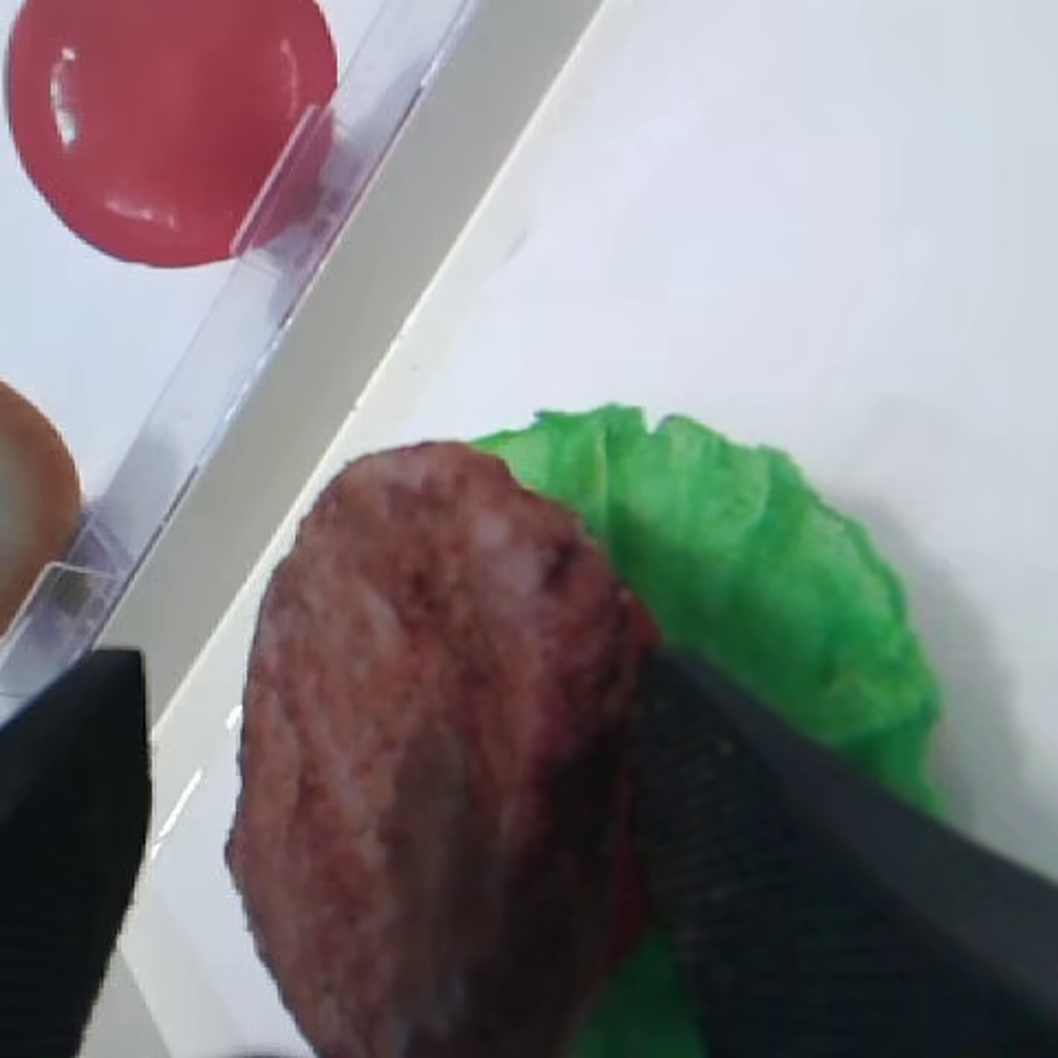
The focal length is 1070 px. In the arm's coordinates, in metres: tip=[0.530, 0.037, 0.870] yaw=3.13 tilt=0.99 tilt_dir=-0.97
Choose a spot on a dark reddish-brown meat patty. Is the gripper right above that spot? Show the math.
Dark reddish-brown meat patty: at (422, 843)
Going straight down, the gripper lands at: (396, 716)
Error right in the image ≈ 0.003 m
Error up in the image ≈ -0.014 m
Image right, in the arm's axes = (cos(yaw), sin(yaw)) = (cos(3.13), sin(3.13)) = (-1.000, 0.012)
Image up, in the arm's axes = (-sin(yaw), cos(yaw)) = (-0.012, -1.000)
Move = error right × image right + error up × image up = 0.003 × (-1.000, 0.012) + (-0.014) × (-0.012, -1.000) = (-0.003, 0.014) m
Target = tip + move = (0.530, 0.037) + (-0.003, 0.014) = (0.527, 0.051) m
Length of the move = √((-0.003)² + 0.014²) = 0.014 m
Lined up (within 0.02 m)? 0.014 < 0.02, so yes
